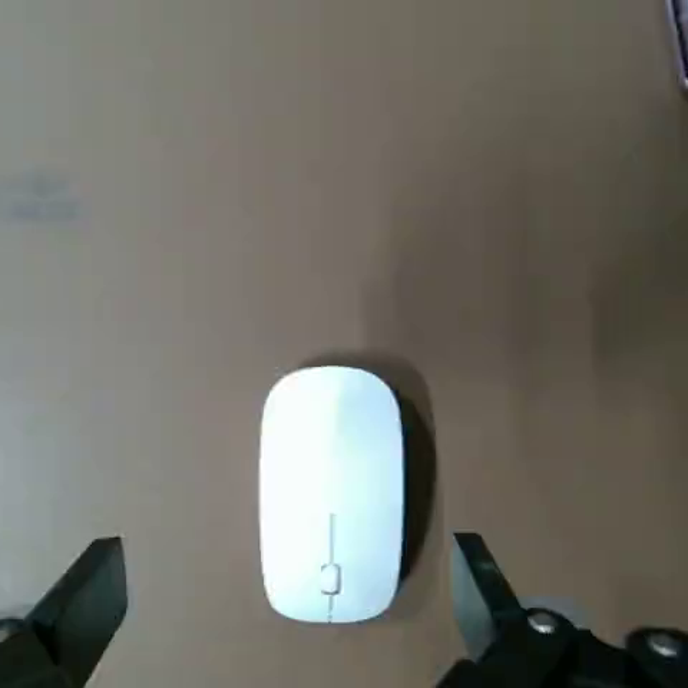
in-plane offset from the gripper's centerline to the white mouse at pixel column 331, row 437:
1.2 centimeters to the right; 1.0 centimeters up
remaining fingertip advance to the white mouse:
6.9 centimeters
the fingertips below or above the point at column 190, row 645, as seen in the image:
above
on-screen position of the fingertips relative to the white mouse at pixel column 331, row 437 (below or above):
below
